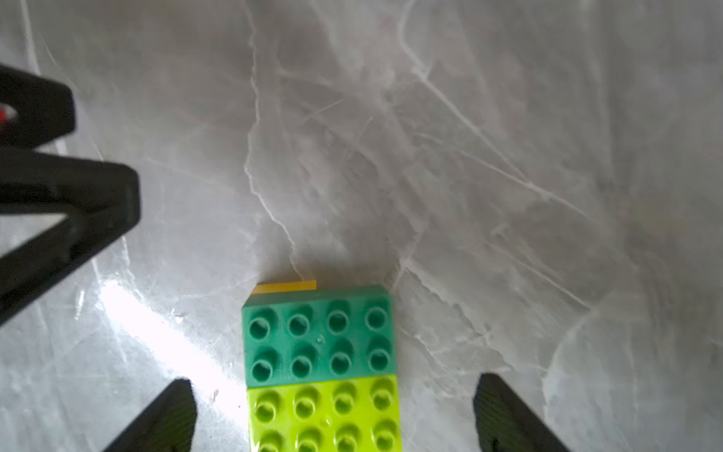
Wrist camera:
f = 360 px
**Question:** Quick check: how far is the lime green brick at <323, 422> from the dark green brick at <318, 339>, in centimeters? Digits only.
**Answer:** 3.2

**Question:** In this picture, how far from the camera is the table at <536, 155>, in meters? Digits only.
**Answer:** 0.202

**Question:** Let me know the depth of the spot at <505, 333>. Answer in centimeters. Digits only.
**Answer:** 20.6

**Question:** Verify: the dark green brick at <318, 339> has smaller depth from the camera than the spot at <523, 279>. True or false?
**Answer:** True.

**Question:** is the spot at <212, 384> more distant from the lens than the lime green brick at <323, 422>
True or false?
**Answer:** True.

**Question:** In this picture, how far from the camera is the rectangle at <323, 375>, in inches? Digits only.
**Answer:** 6.1

